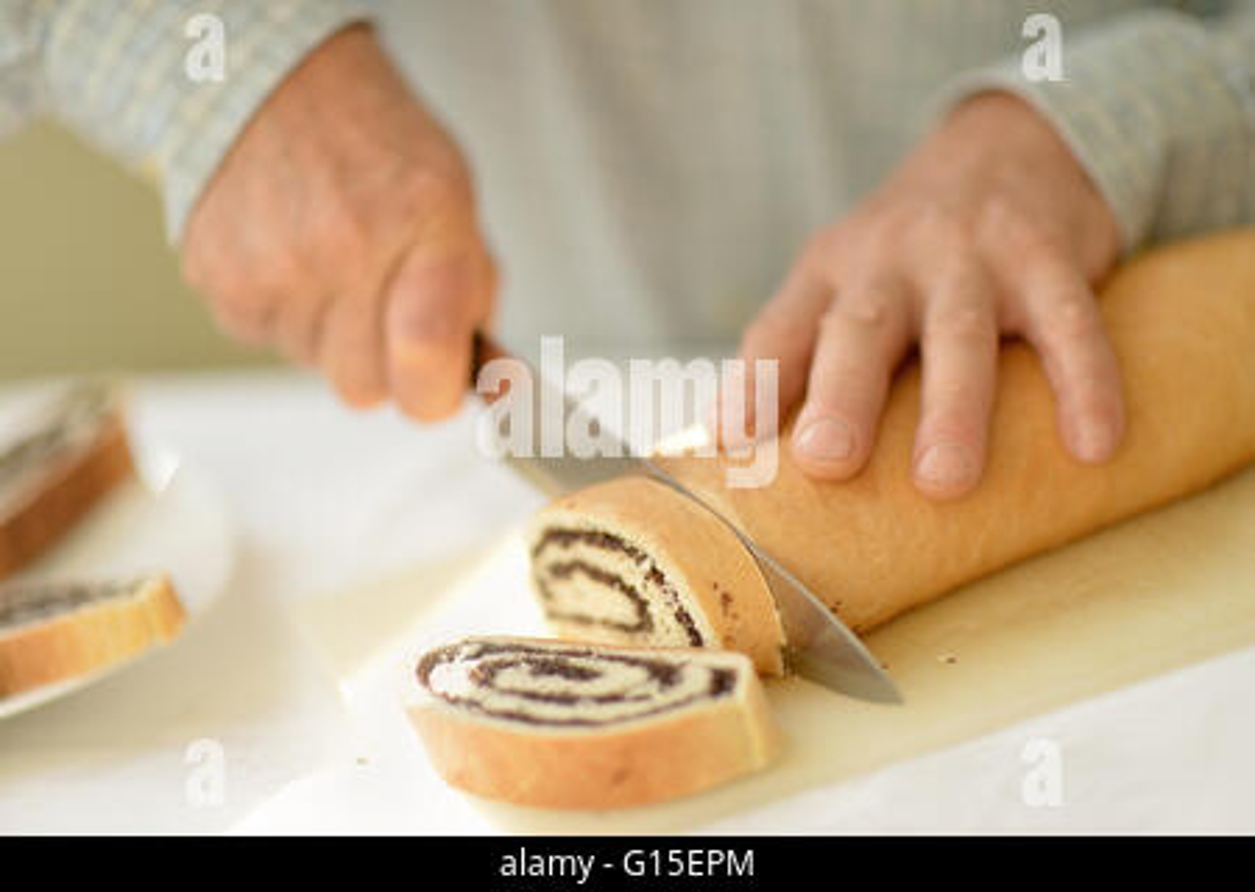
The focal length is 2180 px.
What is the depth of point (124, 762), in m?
0.65
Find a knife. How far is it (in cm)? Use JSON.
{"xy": [790, 597], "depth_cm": 63.0}
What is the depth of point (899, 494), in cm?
66.0
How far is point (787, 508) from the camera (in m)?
0.65
